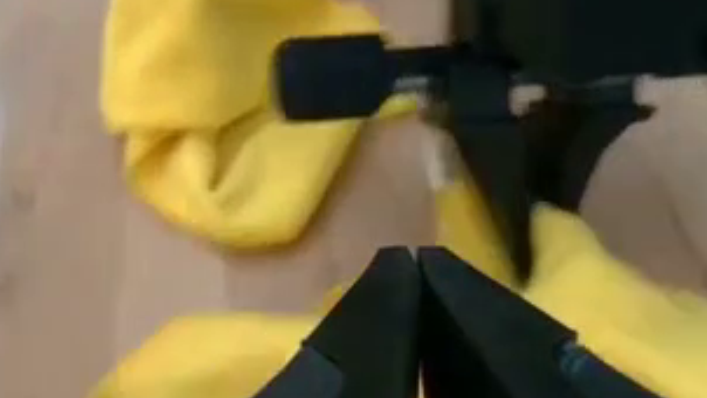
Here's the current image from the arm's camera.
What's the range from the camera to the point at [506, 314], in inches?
3.2 in, roughly.
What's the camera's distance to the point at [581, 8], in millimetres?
Roughly 203 mm from the viewpoint.
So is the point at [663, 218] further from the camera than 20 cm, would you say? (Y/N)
Y
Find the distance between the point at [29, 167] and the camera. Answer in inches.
It's roughly 15.1 in from the lens.
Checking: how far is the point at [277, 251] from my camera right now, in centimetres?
Looks like 33.3 cm.
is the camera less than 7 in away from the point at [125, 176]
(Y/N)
N
